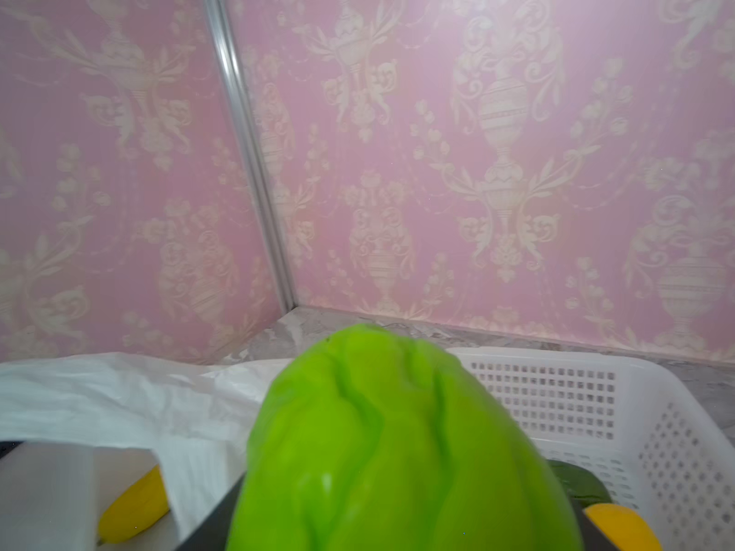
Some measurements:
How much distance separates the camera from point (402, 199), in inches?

The camera is separated from point (402, 199) by 26in.

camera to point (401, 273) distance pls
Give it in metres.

From the viewpoint of this photo, point (401, 273) is 0.72m away.

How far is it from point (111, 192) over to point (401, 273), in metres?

In the real scene, point (111, 192) and point (401, 273) are separated by 0.57m, point to point.

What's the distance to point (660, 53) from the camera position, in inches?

In this image, the depth of point (660, 53) is roughly 15in.

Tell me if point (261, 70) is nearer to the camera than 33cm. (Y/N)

N

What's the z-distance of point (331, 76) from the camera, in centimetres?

The range from the camera to point (331, 76) is 64cm.

